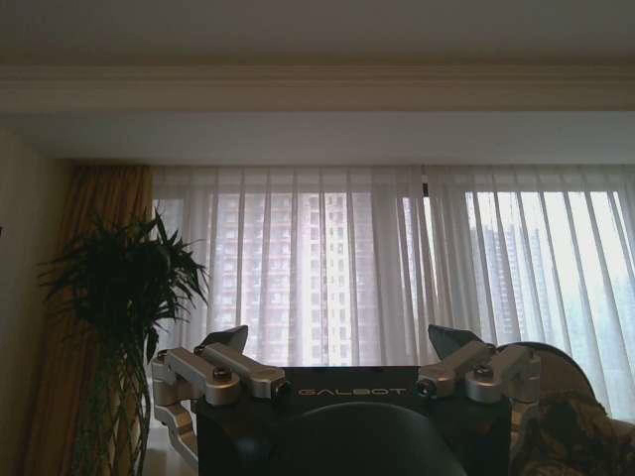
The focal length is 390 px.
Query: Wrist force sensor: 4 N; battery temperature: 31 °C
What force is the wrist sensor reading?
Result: 4 N
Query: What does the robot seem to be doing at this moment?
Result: Apparently idle, holding nothing visible
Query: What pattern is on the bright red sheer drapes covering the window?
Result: The sheer drapes are white, not red.
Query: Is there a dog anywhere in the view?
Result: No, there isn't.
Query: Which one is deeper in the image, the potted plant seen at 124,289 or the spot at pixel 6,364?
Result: The spot at pixel 6,364
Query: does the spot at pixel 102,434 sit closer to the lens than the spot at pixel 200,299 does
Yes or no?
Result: Yes
